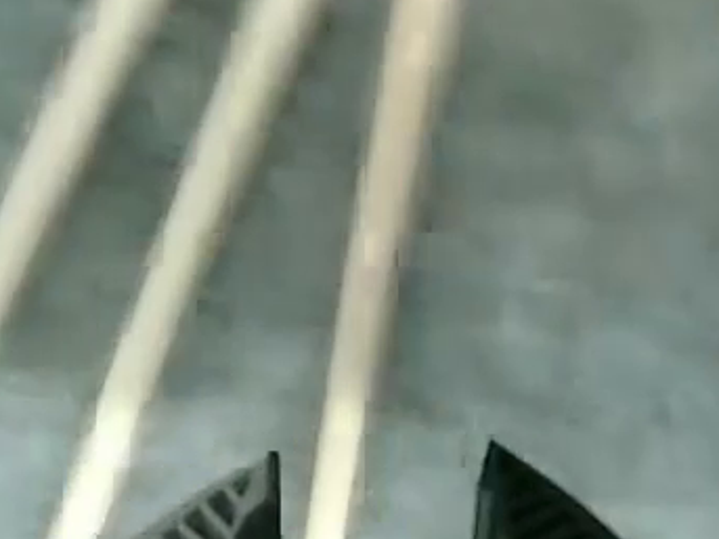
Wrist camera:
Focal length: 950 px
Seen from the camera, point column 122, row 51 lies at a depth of 11.5 cm.
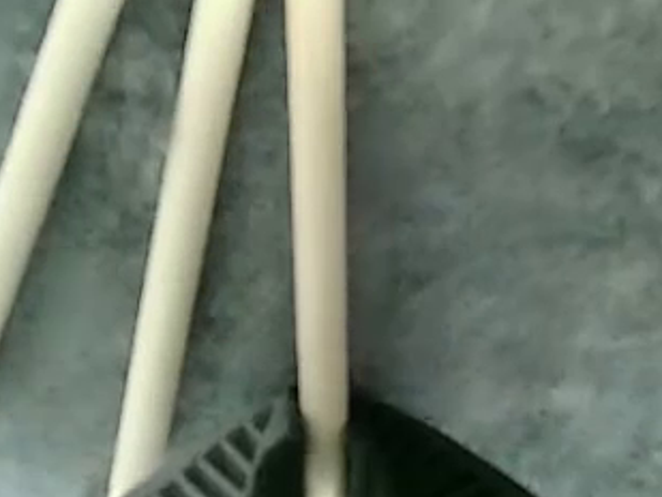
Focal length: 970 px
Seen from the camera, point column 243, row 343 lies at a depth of 12.1 cm.
